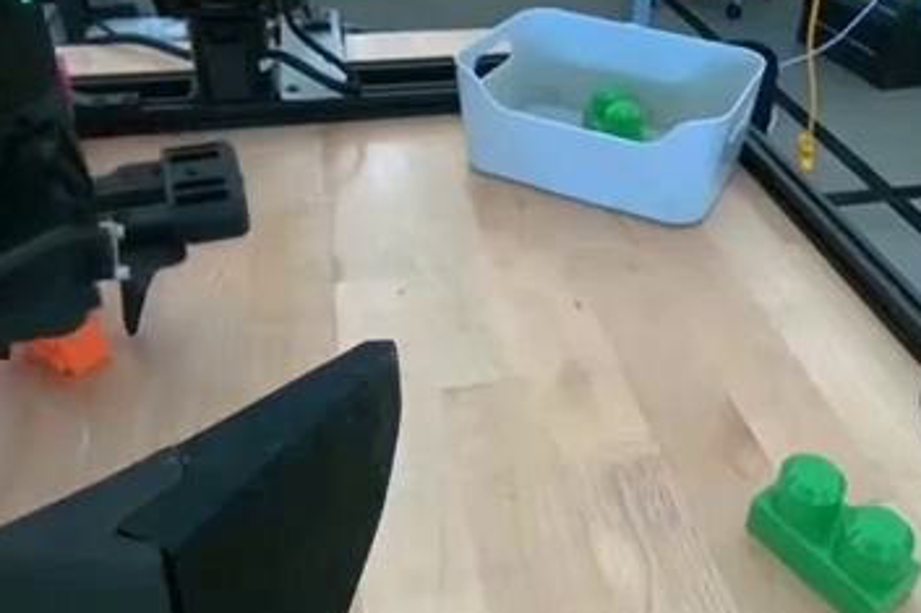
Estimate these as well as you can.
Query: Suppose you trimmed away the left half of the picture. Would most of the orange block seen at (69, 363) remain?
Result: no
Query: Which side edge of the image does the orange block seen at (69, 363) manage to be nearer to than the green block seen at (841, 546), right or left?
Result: left
